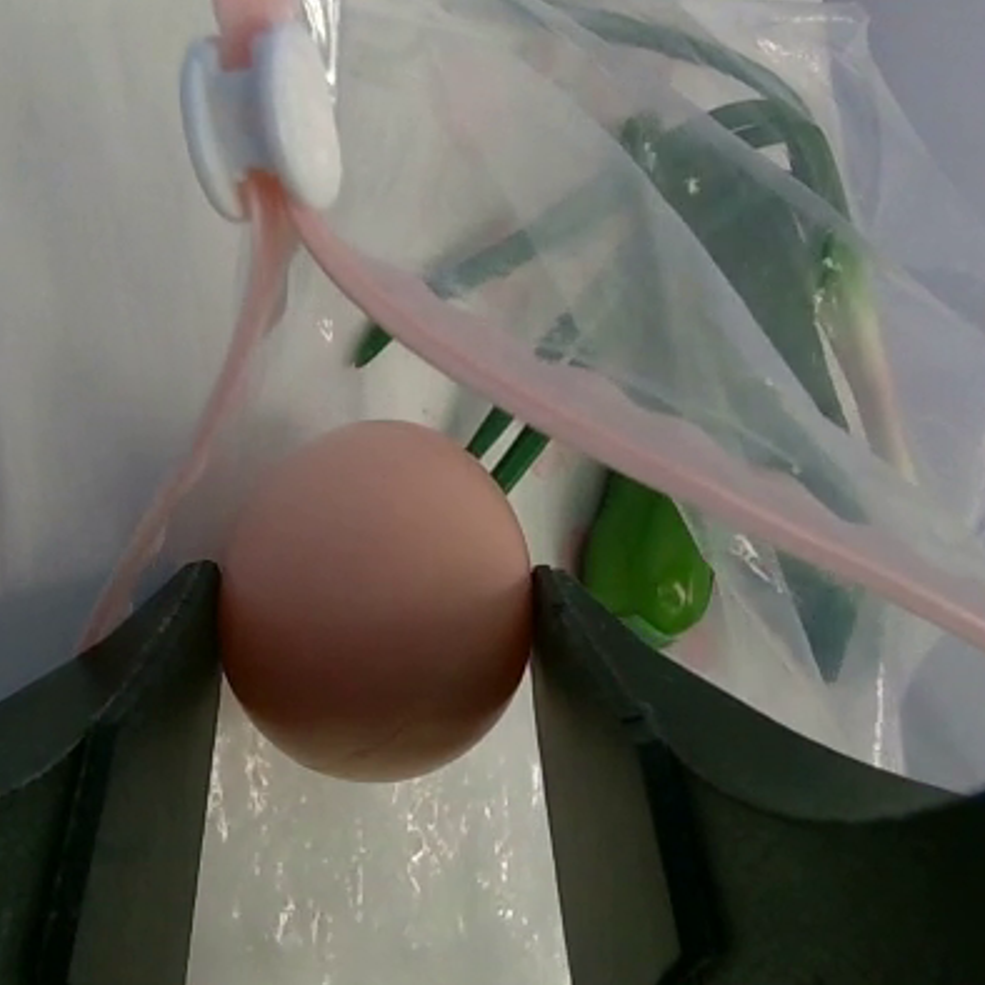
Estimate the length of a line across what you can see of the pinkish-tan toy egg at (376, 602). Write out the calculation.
True size ~ 5.1 cm
Edges: (376, 423), (376, 781)
Apparent size = 781 - 423 = 358 px
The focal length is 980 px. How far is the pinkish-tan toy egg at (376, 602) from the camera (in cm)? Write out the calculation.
Depth = focal length * true size / apparent size = 980 * 5.1 / 358 = 14.0 cm
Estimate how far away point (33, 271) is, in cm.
13.6
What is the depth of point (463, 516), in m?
0.137
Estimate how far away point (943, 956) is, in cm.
4.4
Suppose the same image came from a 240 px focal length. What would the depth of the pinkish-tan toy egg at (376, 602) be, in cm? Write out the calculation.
Depth = focal length * true size / apparent size = 240 * 5.1 / 358 = 3.4 cm
